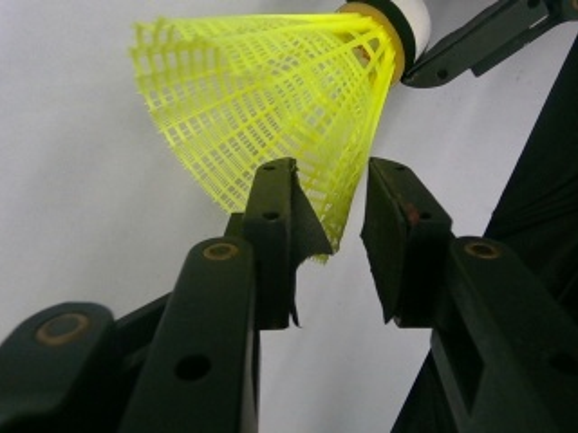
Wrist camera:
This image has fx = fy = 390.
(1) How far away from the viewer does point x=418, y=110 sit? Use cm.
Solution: 16.8 centimetres
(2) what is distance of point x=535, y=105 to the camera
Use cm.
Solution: 18.0 centimetres
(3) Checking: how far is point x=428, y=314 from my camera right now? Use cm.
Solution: 8.6 centimetres
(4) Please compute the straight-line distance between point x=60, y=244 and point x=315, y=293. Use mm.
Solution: 99 millimetres
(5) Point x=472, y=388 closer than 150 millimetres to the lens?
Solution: yes
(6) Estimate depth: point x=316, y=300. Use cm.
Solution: 17.0 centimetres
